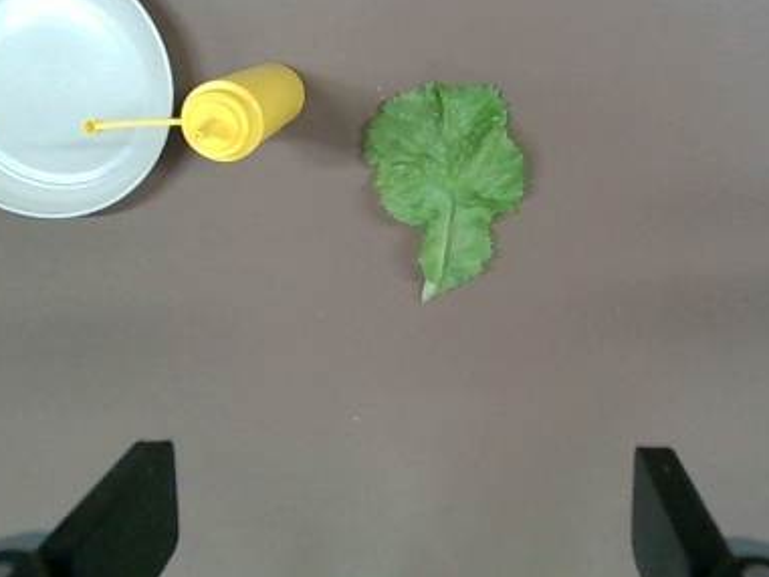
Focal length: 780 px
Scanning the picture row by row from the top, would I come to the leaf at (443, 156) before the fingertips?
Yes.

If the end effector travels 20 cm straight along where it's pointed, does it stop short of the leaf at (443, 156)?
Yes.

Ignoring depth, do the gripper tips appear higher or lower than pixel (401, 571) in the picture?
Higher.

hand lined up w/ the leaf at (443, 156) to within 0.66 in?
No.

